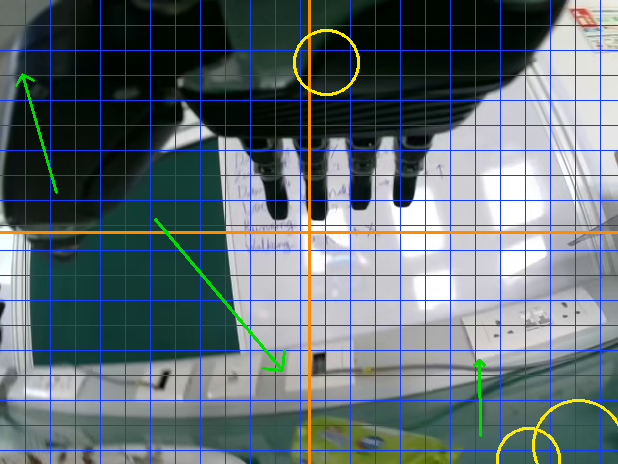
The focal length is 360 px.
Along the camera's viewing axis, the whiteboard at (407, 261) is 56.4cm out.
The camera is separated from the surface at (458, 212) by 57.2cm.
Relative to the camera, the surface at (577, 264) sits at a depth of 53.5cm.
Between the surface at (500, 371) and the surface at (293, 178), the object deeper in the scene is the surface at (293, 178).
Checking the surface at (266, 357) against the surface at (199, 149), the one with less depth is the surface at (266, 357).
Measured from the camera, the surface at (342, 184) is 59.4cm away.
